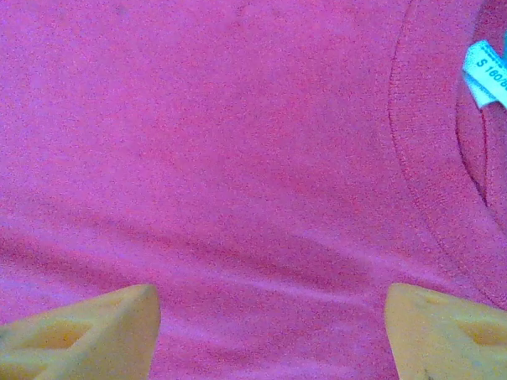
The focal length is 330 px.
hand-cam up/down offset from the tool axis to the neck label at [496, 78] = Up by 52 mm.
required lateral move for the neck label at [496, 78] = Right.
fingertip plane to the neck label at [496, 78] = 55 mm.
